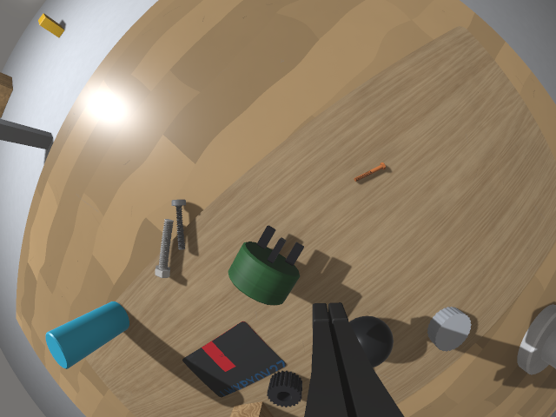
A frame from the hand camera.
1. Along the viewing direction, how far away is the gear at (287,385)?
15.4 cm
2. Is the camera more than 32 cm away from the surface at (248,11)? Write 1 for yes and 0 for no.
0
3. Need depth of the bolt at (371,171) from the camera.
15.9 cm
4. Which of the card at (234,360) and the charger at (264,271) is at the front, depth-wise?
the charger
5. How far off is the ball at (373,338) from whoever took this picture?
12.9 cm
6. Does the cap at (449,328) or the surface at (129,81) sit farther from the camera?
the surface at (129,81)
